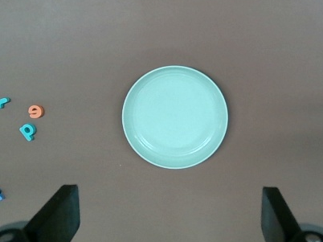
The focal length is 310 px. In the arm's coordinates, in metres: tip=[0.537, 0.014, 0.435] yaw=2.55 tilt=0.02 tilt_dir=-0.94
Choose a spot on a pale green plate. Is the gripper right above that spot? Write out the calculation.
Pale green plate: pixel (175, 117)
Where the gripper would land: (191, 87)
Error right in the picture ≈ -0.031 m
Error up in the picture ≈ -0.058 m
Picture right, in the arm's axes = (cos(yaw), sin(yaw)) = (cos(2.55), sin(2.55)) = (-0.830, 0.558)
Picture up, in the arm's axes = (-sin(yaw), cos(yaw)) = (-0.558, -0.830)
Move = error right × picture right + error up × picture up = -0.031 × (-0.830, 0.558) + (-0.058) × (-0.558, -0.830) = (0.058, 0.031) m
Goal = tip + move = (0.537, 0.014) + (0.058, 0.031) = (0.595, 0.045) m
Distance to move = √(0.058² + 0.031²) = 0.066 m
Lined up (within 0.02 m)? 0.066 ≥ 0.02, so no
